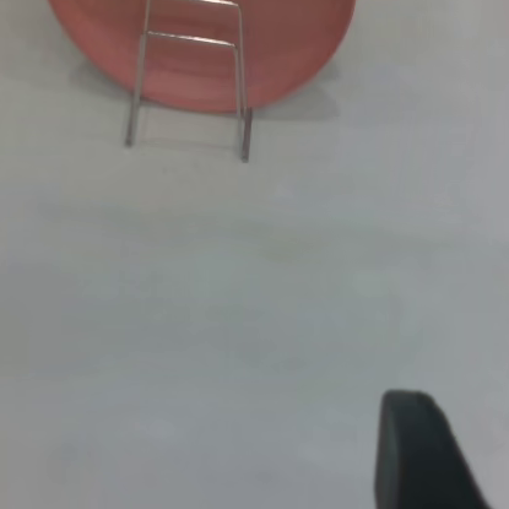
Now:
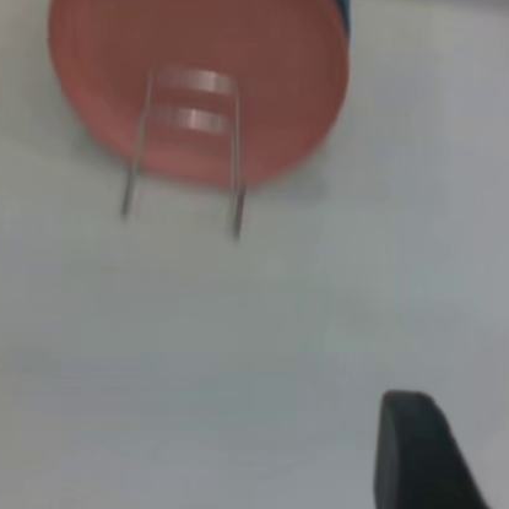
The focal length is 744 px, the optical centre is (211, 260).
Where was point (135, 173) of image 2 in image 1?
[138, 103]
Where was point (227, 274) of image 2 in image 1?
[236, 202]
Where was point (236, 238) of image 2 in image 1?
[243, 164]
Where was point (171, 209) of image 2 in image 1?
[176, 138]
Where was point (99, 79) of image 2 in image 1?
[95, 3]
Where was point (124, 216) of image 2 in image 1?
[127, 146]
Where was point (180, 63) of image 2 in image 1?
out of view
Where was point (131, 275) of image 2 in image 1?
[139, 208]
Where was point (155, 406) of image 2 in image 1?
[169, 337]
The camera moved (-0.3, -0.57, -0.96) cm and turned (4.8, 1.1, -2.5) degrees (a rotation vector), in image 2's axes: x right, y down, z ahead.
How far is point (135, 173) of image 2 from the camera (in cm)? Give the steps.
In image 1: (138, 103)
Lens distortion: small
Corrected for the turn = (138, 103) rotated by (-4.8, -1.1, 2.5) degrees = (130, 164)
Parallax in y = 164 - 173 = -9 px, too small to triangulate
Depth by eye ≈ 57.4 cm
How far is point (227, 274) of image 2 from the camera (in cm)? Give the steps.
In image 1: (236, 202)
Lens distortion: small
Corrected for the turn = (236, 202) rotated by (-4.8, -1.1, 2.5) degrees = (223, 265)
Parallax in y = 265 - 274 = -9 px, too small to triangulate
Depth by eye ≈ 53.7 cm
